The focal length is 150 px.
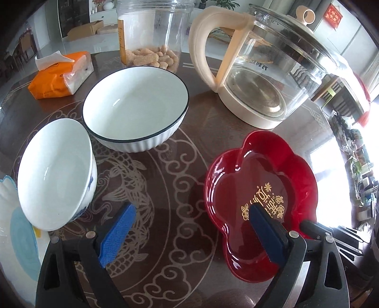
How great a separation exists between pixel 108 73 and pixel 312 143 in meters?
0.47

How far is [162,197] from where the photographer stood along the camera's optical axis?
15.4 centimetres

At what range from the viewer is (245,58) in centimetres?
16.4

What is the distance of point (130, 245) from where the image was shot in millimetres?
127

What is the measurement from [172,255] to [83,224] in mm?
108

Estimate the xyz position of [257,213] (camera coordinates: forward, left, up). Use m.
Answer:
(0.093, -0.047, -0.037)

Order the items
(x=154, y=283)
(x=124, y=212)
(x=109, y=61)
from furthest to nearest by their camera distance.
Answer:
(x=109, y=61) > (x=154, y=283) > (x=124, y=212)

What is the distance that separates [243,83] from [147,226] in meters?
0.25

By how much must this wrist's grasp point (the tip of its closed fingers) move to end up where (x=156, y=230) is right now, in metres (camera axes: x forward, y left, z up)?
(0.009, 0.036, -0.035)

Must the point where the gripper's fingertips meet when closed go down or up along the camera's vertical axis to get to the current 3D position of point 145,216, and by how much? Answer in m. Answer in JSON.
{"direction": "down", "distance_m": 0.022}

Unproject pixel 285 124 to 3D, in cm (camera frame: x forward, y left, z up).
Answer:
(24.9, -19.3, 7.9)

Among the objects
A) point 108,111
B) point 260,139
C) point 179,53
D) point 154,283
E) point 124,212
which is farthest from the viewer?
point 179,53

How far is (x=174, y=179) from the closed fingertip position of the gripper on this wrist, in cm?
4.2

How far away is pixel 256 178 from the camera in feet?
0.57

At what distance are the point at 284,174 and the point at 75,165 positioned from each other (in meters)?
0.26

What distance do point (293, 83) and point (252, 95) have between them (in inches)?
2.92

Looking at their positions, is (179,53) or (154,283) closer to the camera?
(154,283)

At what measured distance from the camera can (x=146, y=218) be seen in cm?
14.2

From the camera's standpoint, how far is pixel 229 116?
21.8 cm

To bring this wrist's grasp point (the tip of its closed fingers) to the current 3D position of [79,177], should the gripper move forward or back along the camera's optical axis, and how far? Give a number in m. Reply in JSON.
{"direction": "back", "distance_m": 0.031}

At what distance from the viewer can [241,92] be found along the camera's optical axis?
0.20 meters

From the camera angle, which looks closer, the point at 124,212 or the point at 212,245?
the point at 124,212

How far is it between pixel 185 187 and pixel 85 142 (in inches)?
4.51

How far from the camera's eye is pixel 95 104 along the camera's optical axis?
120mm

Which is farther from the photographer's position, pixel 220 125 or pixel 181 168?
pixel 220 125

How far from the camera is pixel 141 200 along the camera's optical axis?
0.484 ft

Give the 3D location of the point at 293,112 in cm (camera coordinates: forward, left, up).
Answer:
(27.7, -24.8, 12.2)
